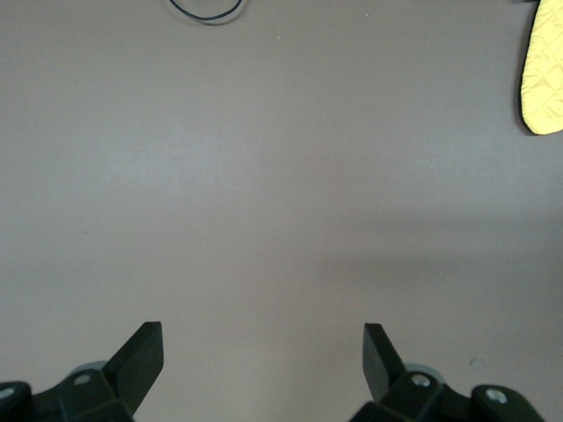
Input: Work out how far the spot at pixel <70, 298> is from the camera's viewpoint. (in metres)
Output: Depth: 0.629 metres.
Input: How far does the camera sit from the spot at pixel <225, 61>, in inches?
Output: The depth is 23.2 inches.
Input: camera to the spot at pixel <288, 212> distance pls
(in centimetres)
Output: 60.9 centimetres.
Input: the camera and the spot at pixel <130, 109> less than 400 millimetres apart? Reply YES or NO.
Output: NO
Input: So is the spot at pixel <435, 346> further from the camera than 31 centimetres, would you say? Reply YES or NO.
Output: YES
